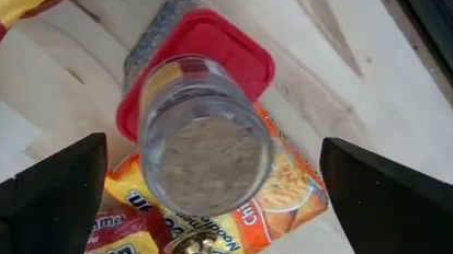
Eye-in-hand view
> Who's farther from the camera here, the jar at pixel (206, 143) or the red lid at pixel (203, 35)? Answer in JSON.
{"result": "red lid"}
